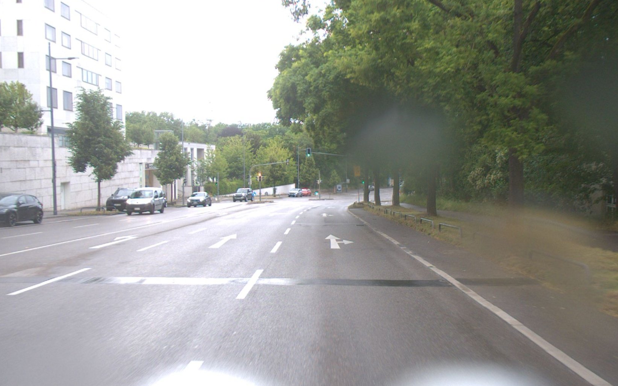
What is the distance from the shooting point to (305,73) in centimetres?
2290

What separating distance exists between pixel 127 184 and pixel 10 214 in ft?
138

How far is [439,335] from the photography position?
668 cm

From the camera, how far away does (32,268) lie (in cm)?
1269

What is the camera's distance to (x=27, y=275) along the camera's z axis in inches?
452

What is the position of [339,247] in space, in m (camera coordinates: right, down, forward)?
(0.85, 1.46, 17.04)

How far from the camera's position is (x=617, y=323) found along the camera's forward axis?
7.03m

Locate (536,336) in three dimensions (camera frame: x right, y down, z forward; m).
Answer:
(2.46, 1.47, 6.52)

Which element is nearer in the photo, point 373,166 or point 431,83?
point 431,83

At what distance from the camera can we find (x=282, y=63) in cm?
2622

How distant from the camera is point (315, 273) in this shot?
11.5 meters

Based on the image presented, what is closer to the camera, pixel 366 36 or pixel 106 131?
pixel 366 36

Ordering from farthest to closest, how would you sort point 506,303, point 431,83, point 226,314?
point 431,83 → point 506,303 → point 226,314

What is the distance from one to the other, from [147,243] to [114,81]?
66.4 m

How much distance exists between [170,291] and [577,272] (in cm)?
659

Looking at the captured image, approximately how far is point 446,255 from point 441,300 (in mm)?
5595

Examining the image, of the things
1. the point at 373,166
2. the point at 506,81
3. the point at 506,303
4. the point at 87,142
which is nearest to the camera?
the point at 506,303

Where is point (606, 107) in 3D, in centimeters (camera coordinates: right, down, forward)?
(852, -235, 1715)

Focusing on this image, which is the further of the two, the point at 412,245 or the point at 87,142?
the point at 87,142

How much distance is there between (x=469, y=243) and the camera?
15493mm

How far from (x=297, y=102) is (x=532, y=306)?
1631cm

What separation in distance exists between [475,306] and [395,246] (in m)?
8.87

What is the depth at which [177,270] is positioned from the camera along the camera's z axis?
11.7m
